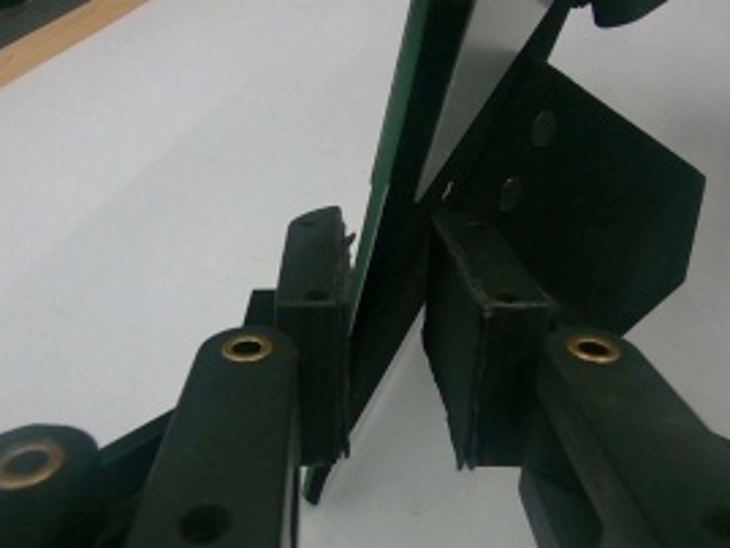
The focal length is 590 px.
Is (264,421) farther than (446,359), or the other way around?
(446,359)

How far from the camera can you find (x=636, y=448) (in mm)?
59

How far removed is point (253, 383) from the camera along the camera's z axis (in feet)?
0.23

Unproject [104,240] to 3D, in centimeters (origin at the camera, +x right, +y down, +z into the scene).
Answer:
(-11.8, -1.5, 26.4)

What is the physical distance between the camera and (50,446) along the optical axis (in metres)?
0.06

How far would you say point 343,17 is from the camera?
0.42 m

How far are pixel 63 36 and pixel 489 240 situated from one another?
0.45 m

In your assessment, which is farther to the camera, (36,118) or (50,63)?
(50,63)

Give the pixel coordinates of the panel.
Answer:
(487,42)

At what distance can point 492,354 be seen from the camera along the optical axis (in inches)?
3.12

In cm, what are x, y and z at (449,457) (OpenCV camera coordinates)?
(2.7, 5.8, 18.7)

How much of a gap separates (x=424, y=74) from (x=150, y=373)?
0.17 metres

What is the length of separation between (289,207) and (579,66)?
0.21 meters

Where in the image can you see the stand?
[606,196]

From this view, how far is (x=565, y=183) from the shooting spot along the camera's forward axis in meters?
0.15

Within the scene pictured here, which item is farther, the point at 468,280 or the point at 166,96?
the point at 166,96

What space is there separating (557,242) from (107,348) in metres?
0.17

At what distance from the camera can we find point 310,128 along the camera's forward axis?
1.051 feet

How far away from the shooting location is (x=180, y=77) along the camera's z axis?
1.203 ft
